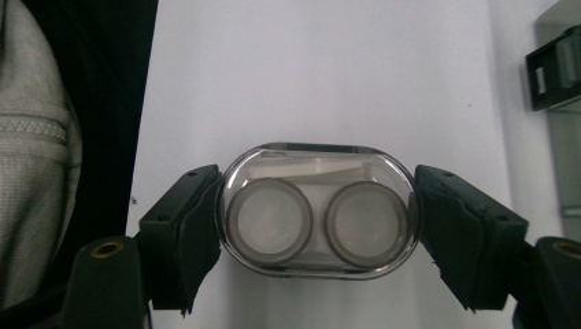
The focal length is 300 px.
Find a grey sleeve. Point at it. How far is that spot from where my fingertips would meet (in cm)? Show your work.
Where the fingertips would meet: pixel (313, 181), depth ≈ 11.2 cm
Grey sleeve: pixel (34, 158), depth ≈ 14.4 cm
Forward = object depth − fingertip depth = 14.4 − 11.2 = 3.2 cm
Right of the fingertips ≈ -13.3 cm
Down from the fingertips ≈ -0.9 cm
Total distance = √(forward² + right² + down²) = √(3.2² + (-13.3)² + (-0.9)²) = 13.7 cm
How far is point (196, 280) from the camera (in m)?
0.073
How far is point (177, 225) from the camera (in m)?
0.063
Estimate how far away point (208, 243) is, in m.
0.080
